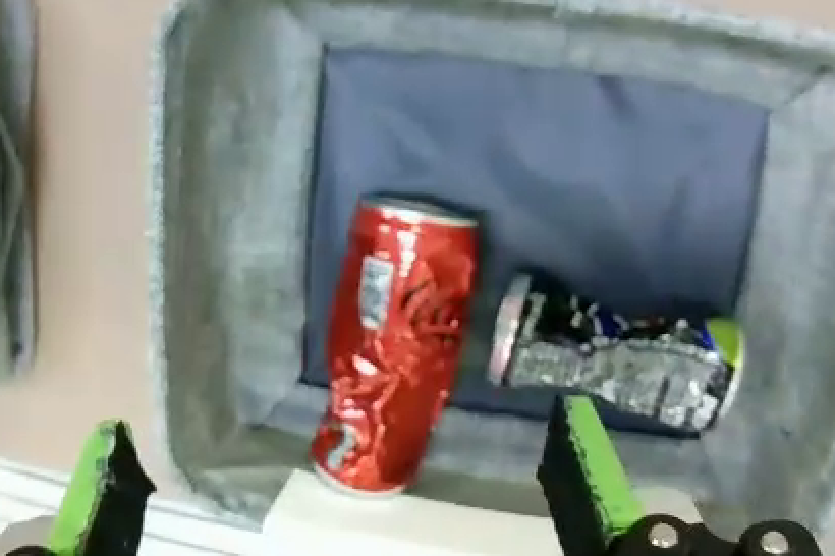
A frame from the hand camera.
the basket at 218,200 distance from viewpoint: 32 cm.
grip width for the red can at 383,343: 6 cm.
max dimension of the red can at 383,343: 12 cm.
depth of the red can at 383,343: 30 cm.
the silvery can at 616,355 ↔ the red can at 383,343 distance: 10 cm.
